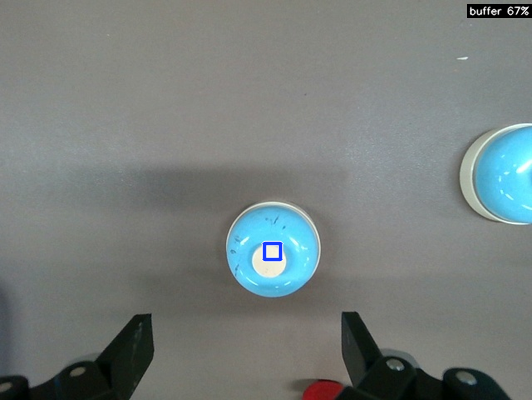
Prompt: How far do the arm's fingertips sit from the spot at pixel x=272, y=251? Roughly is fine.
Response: 41 mm

